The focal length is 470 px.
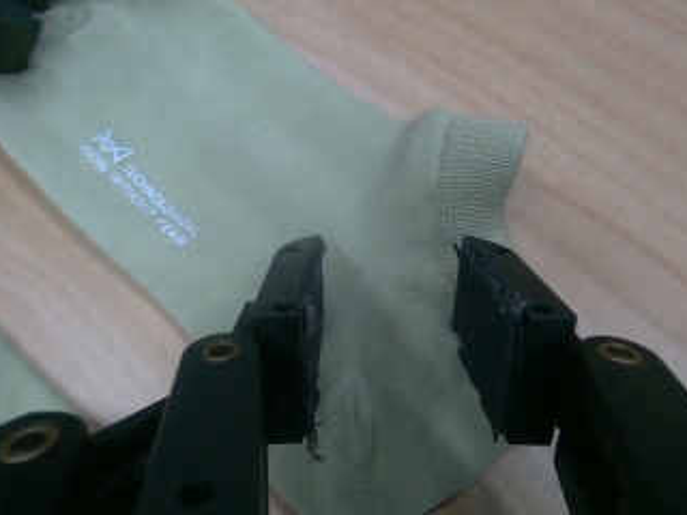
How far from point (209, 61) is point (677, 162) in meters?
0.13

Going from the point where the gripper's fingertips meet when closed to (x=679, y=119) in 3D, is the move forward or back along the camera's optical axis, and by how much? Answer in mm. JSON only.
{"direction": "forward", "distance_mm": 21}

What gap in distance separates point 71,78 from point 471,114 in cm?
11.2

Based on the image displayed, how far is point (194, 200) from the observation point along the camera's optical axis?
0.11 meters

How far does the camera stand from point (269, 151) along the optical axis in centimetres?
11.4

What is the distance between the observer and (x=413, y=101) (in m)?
0.14

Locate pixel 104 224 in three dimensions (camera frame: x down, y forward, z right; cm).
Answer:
(-0.8, 10.5, -5.4)

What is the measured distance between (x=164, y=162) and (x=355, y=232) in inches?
2.01

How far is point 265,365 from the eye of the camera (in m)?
0.07

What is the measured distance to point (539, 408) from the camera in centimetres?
7.3

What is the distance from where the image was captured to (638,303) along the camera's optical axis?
0.11 m

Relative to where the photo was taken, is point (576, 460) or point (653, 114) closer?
point (576, 460)

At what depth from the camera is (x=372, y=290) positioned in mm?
96

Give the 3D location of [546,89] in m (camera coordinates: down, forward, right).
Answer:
(-0.050, 0.137, 0.060)

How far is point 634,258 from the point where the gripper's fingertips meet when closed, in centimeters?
6.5

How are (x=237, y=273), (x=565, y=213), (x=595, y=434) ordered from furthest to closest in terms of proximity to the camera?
(x=565, y=213) > (x=237, y=273) > (x=595, y=434)

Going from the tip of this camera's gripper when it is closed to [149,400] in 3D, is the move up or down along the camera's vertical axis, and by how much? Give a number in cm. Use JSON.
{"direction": "down", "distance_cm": 2.4}

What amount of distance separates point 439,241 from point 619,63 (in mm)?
94

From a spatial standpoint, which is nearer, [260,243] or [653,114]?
[260,243]

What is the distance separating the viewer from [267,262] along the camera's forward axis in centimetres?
10.1

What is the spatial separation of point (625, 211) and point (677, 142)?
0.03m

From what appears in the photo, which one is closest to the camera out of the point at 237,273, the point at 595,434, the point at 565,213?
the point at 595,434

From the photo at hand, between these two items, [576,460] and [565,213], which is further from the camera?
[565,213]

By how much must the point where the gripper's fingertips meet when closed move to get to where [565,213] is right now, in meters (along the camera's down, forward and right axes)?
(-0.020, 0.010, 0.049)

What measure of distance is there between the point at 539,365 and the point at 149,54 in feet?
0.41

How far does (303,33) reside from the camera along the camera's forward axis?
0.477 feet

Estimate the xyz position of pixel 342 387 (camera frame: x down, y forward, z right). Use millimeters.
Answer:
(25, 90, 0)
